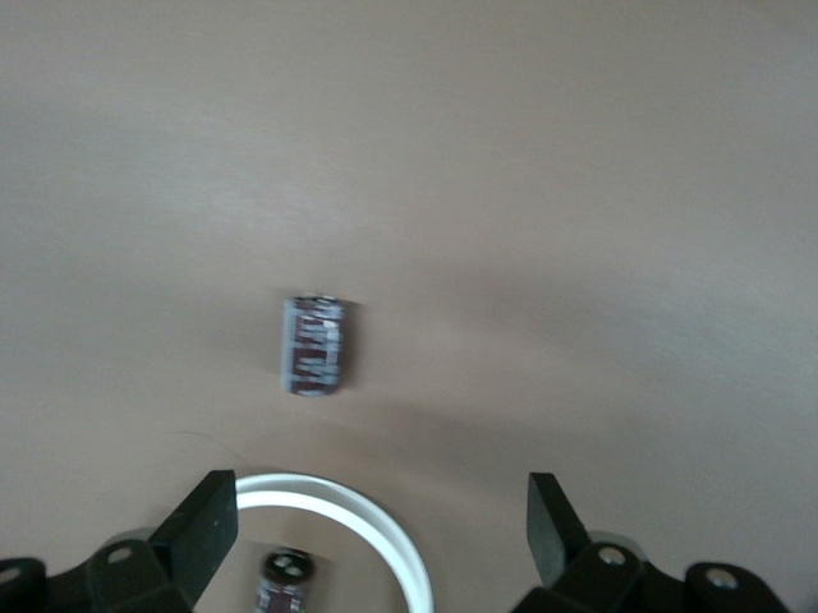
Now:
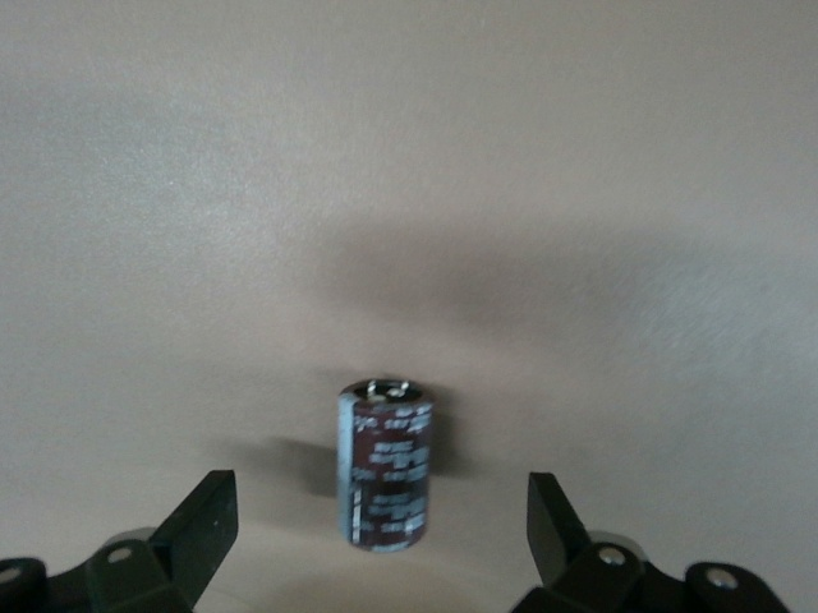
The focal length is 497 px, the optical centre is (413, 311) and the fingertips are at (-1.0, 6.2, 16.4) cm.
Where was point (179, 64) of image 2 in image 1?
[176, 94]
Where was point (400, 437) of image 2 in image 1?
[321, 320]
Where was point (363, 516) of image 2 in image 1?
[294, 371]
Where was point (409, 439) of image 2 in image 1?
[327, 321]
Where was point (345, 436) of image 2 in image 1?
[287, 321]
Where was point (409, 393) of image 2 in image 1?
[332, 302]
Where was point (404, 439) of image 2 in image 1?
[323, 321]
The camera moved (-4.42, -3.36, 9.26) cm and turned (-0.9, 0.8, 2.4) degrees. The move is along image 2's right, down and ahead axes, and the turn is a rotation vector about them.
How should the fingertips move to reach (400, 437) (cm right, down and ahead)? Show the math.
Same point in image 1: (321, 320)
Lens distortion: small
With the camera's turn undone = (321, 320) rotated by (0.9, -0.8, -2.4) degrees = (314, 316)
Disparity in y = 316 − 437 = -121 px
Pixels from centre = 316 − 311 = 5 px
Depth = (focal length × move down − pixels from centre × move ahead) / disparity = (497 × (-3.36) − 5 × 9.26) / (-121) = (-1669.92 − 46.3) / (-121) = -1716.22 / (-121) = 14.2 cm
Right of the camera = (x − centre x) × depth / focal length = (400 − 413) × 14.2 / 497 = -0.4 cm
Down from the camera = (y − centre y) × depth / focal length = (437 − 311) × 14.2 / 497 = 3.6 cm
From the fingertips = (right, down, depth) − fingertips = (-0.4, 3.6, 14.2) − (-1.0, 6.2, 16.4) = (0.6, -2.6, -2.2) cm
Would the fingertips close on that exact spot? no
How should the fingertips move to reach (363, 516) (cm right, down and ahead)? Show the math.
Same point in image 1: (294, 371)
Lens distortion: small
With the camera's turn undone = (294, 371) rotated by (0.9, -0.8, -2.4) degrees = (289, 368)
Disparity in y = 368 − 516 = -148 px
Pixels from centre = 368 − 311 = 57 px
Depth = (focal length × move down − pixels from centre × move ahead) / disparity = (497 × (-3.36) − 57 × 9.26) / (-148) = (-1669.92 − 527.82) / (-148) = -2197.74 / (-148) = 14.8 cm
Right of the camera = (x − centre x) × depth / focal length = (363 − 413) × 14.8 / 497 = -1.5 cm
Down from the camera = (y − centre y) × depth / focal length = (516 − 311) × 14.8 / 497 = 6.1 cm
From the fingertips = (right, down, depth) − fingertips = (-1.5, 6.1, 14.8) − (-1.0, 6.2, 16.4) = (-0.5, -0.1, -1.6) cm
Would the fingertips close on that exact spot? yes
